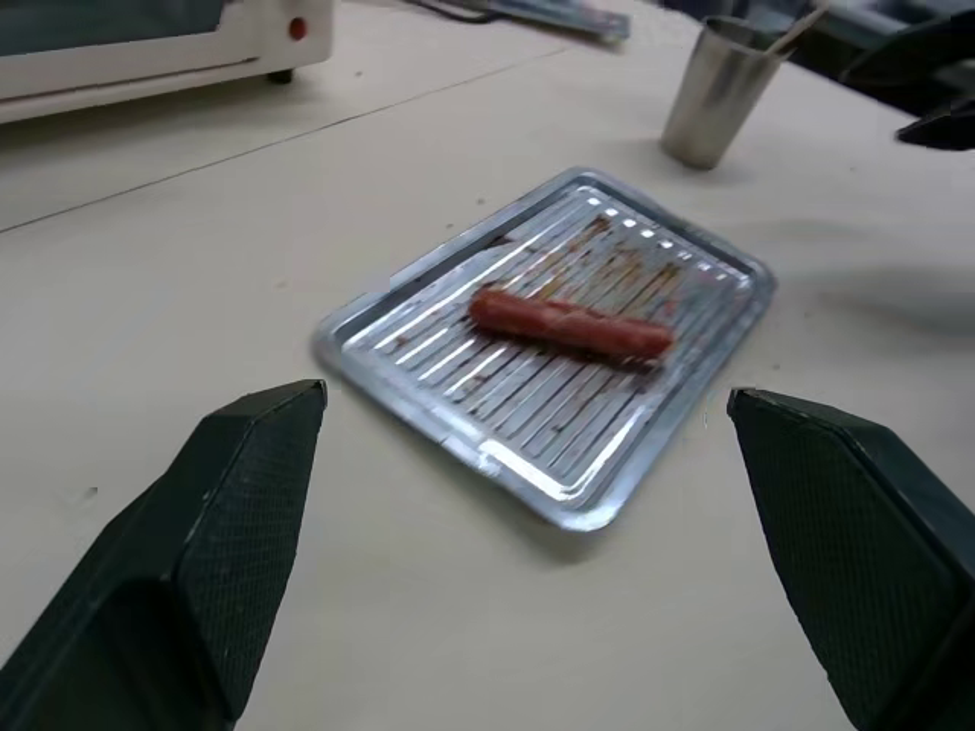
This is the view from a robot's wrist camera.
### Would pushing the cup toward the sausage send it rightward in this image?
No

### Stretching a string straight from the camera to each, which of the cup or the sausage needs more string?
The cup

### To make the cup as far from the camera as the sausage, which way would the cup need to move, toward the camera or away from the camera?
Toward the camera

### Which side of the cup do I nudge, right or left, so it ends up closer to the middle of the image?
Right

